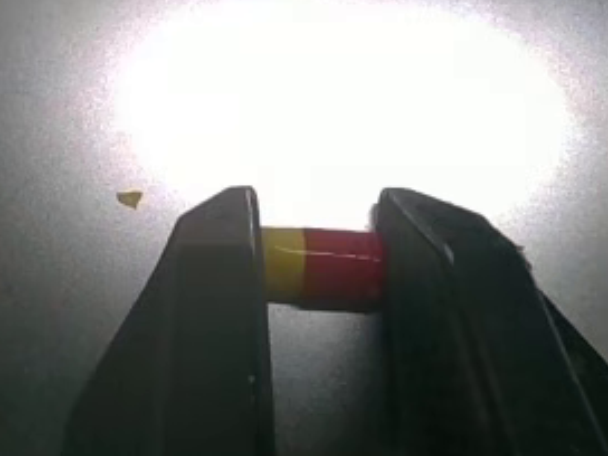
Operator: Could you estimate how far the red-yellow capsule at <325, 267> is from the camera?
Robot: The red-yellow capsule at <325, 267> sits about 9.9 cm away.
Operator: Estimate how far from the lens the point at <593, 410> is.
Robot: Its depth is about 6.9 cm.
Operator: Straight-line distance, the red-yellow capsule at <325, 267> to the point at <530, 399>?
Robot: Somewhere around 3.6 cm.
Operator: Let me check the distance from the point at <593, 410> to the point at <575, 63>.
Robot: Somewhere around 5.5 cm.
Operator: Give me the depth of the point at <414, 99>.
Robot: That's 10.8 cm.
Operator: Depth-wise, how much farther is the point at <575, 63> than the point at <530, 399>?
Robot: I'd say 4.3 cm.
